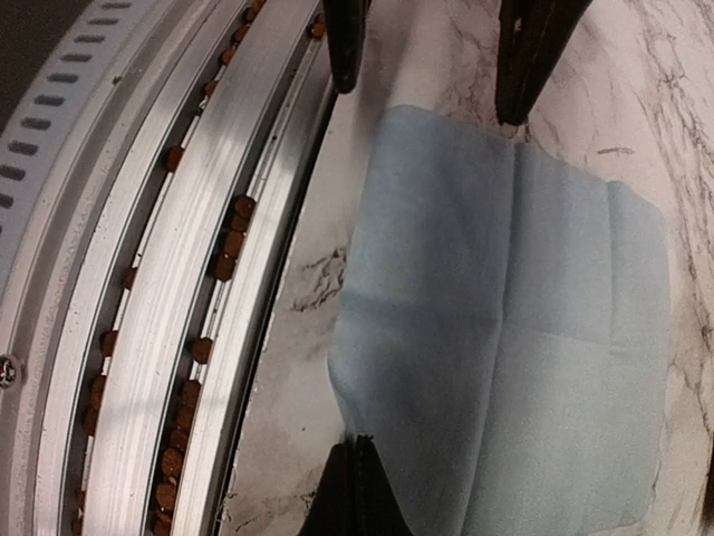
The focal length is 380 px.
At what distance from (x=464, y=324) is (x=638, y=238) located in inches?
3.67

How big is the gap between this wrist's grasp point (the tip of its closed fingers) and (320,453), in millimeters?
9

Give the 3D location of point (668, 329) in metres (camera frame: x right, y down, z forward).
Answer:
(0.135, 0.027, 0.122)

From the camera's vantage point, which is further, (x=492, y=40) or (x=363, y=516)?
(x=492, y=40)

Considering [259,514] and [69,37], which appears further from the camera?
[69,37]

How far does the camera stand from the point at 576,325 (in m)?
0.11

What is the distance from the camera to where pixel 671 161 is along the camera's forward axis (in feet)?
0.48

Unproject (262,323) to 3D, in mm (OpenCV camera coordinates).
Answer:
(-24, 16, 107)

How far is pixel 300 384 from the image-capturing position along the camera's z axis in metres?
0.10

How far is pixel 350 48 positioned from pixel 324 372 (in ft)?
0.27

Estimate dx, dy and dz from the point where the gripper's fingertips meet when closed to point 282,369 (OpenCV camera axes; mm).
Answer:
(-19, -24, 6)

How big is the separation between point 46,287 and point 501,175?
156 millimetres

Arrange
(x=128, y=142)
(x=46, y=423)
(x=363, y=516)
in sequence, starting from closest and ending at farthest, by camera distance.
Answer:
(x=363, y=516), (x=46, y=423), (x=128, y=142)

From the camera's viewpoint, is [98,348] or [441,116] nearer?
[98,348]

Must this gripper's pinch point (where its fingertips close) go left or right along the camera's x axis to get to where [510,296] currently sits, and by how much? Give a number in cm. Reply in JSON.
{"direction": "right", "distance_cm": 5.0}

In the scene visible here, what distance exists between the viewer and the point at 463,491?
98 mm

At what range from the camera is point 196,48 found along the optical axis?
12.3 centimetres

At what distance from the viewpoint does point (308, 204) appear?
11.2 cm

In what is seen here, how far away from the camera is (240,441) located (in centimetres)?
9.4

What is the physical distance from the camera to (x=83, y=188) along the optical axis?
0.10m

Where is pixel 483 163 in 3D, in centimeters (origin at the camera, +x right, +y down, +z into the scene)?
(4.7, -3.5, 12.4)

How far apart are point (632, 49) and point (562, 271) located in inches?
6.84

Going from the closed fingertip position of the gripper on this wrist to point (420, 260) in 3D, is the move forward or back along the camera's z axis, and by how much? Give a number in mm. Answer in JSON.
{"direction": "forward", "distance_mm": 19}

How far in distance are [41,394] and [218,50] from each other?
0.14m

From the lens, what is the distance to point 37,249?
0.321ft

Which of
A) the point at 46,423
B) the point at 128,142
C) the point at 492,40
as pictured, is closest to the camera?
the point at 46,423

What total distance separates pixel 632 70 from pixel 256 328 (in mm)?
233
